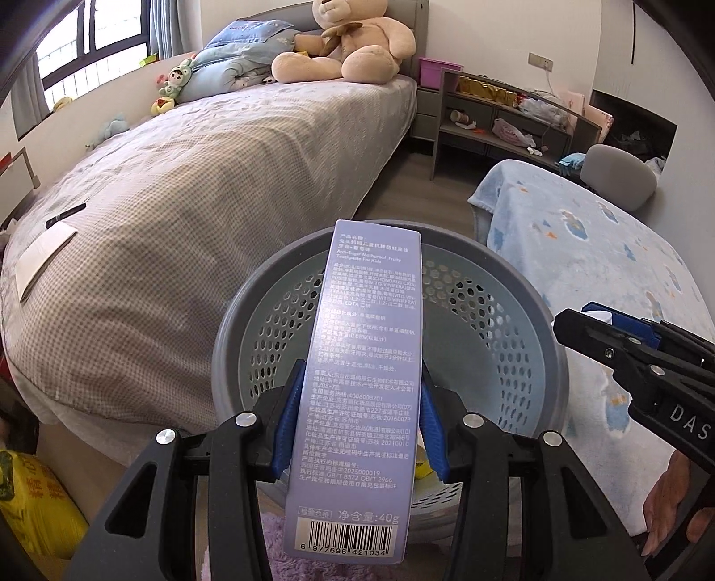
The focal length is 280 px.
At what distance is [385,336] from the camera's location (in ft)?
0.35

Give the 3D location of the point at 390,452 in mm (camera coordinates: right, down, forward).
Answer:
(11, 51, 85)

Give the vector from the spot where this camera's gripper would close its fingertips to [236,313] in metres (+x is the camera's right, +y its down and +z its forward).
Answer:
(-0.092, -0.029, 0.061)

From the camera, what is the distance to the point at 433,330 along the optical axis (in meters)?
0.33

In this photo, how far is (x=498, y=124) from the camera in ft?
3.36

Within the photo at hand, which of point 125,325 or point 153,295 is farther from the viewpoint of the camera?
point 153,295

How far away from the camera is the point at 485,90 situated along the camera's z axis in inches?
44.96

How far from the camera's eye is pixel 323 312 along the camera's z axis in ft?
0.36

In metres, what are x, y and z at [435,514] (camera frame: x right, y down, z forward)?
(0.041, 0.111, 0.110)

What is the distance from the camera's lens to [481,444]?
0.214ft

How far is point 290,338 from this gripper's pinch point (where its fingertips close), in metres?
0.16

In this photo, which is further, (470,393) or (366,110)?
(366,110)

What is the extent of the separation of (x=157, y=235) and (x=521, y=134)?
1.41 meters

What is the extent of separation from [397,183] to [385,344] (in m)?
1.30

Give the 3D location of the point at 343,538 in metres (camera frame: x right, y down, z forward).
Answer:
(-0.005, 0.076, 0.066)

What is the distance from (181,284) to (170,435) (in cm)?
30.4

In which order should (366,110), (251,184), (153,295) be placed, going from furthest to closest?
(366,110), (251,184), (153,295)

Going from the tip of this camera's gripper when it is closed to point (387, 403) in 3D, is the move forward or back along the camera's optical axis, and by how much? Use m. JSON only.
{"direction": "back", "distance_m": 0.037}

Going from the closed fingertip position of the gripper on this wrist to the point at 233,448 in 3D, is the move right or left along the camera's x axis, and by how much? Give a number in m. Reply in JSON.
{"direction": "left", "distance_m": 0.034}

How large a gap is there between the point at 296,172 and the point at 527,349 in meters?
0.49

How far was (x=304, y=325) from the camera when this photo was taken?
29.1cm

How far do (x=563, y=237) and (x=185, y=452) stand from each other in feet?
1.49

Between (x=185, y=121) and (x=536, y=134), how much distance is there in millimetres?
1639

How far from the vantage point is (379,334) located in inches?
4.20

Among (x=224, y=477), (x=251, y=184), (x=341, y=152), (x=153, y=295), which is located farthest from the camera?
(x=341, y=152)

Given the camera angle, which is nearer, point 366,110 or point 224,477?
point 224,477

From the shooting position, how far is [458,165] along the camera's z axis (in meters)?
1.41
